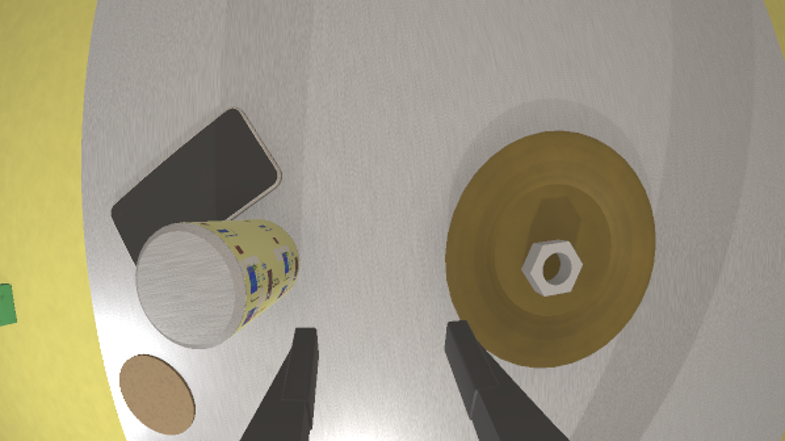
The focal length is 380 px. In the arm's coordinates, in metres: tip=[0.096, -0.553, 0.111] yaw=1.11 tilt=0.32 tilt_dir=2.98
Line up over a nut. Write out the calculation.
Nut: at (565, 269)
Going straight down, the gripper lands at: (385, 271)
Offset right in the picture ≈ 0.139 m
Offset up in the picture ≈ -0.005 m
Picture right, in the arm's axes = (cos(yaw), sin(yaw)) = (cos(1.11), sin(1.11)) = (0.445, 0.896)
Picture up, in the arm's axes = (-sin(yaw), cos(yaw)) = (-0.896, 0.445)
Move = offset right × picture right + offset up × picture up = 0.139 × (0.445, 0.896) + (-0.005) × (-0.896, 0.445) = (0.066, 0.122) m
Goal = tip + move = (0.096, -0.553) + (0.066, 0.122) = (0.162, -0.431) m
Length of the move = √(0.066² + 0.122²) = 0.139 m
Lined up before the move (within 0.02 m)? 0.139 ≥ 0.02, so no
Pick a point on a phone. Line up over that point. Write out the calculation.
Phone: at (198, 181)
Going straight down, the gripper lands at: (385, 271)
Offset right in the picture ≈ -0.148 m
Offset up in the picture ≈ 0.072 m
Picture right, in the arm's axes = (cos(yaw), sin(yaw)) = (cos(1.11), sin(1.11)) = (0.445, 0.896)
Picture up, in the arm's axes = (-sin(yaw), cos(yaw)) = (-0.896, 0.445)
Move = offset right × picture right + offset up × picture up = -0.148 × (0.445, 0.896) + 0.072 × (-0.896, 0.445) = (-0.130, -0.101) m
Goal = tip + move = (0.096, -0.553) + (-0.130, -0.101) = (-0.034, -0.654) m
Length of the move = √((-0.130)² + (-0.101)²) = 0.165 m
Lined up before the move (within 0.02 m)? 0.165 ≥ 0.02, so no
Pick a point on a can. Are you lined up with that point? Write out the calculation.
Can: at (213, 277)
Going straight down, the gripper lands at: (385, 271)
Offset right in the picture ≈ -0.080 m
Offset up in the picture ≈ 0.016 m
Picture right, in the arm's axes = (cos(yaw), sin(yaw)) = (cos(1.11), sin(1.11)) = (0.445, 0.896)
Picture up, in the arm's axes = (-sin(yaw), cos(yaw)) = (-0.896, 0.445)
Move = offset right × picture right + offset up × picture up = -0.080 × (0.445, 0.896) + 0.016 × (-0.896, 0.445) = (-0.050, -0.065) m
Goal = tip + move = (0.096, -0.553) + (-0.050, -0.065) = (0.046, -0.618) m
Length of the move = √((-0.050)² + (-0.065)²) = 0.082 m
Lined up (within 0.02 m)? 0.082 ≥ 0.02, so no
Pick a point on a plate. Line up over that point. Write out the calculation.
Plate: at (540, 209)
Going straight down, the gripper lands at: (385, 271)
Offset right in the picture ≈ 0.122 m
Offset up in the picture ≈ 0.043 m
Picture right, in the arm's axes = (cos(yaw), sin(yaw)) = (cos(1.11), sin(1.11)) = (0.445, 0.896)
Picture up, in the arm's axes = (-sin(yaw), cos(yaw)) = (-0.896, 0.445)
Move = offset right × picture right + offset up × picture up = 0.122 × (0.445, 0.896) + 0.043 × (-0.896, 0.445) = (0.016, 0.128) m
Goal = tip + move = (0.096, -0.553) + (0.016, 0.128) = (0.112, -0.425) m
Length of the move = √(0.016² + 0.128²) = 0.129 m
Lined up before the move (within 0.02 m)? 0.129 ≥ 0.02, so no
